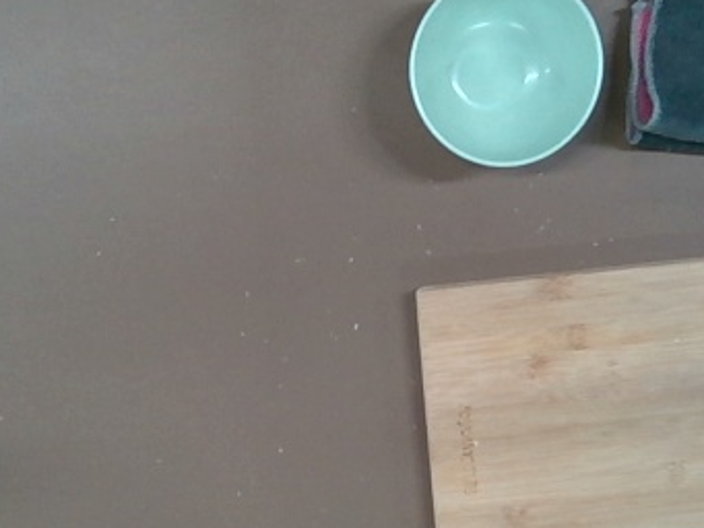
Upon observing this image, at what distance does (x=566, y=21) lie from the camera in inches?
19.76

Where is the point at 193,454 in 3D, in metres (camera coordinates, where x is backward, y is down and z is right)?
(-0.583, 0.141, -0.117)

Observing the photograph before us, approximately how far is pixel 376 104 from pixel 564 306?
192mm

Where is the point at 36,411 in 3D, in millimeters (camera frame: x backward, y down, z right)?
(-575, 108, -230)

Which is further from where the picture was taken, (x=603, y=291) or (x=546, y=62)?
(x=603, y=291)

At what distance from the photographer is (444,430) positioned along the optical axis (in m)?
0.571

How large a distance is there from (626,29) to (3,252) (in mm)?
455

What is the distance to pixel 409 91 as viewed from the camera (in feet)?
1.797

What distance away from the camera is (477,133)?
0.533m

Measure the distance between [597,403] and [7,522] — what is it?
44.5cm

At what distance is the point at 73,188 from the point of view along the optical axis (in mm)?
551

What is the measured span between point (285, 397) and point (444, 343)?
0.121 m

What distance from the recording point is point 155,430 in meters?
0.579

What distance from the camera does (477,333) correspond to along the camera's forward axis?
0.562m

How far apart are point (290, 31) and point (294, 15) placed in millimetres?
11

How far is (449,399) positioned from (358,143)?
0.627ft

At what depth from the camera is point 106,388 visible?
1.882 feet

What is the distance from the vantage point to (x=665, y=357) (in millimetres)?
567

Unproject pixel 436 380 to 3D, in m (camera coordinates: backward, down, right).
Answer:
(-0.566, 0.083, 0.060)

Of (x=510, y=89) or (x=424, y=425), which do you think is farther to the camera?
(x=424, y=425)
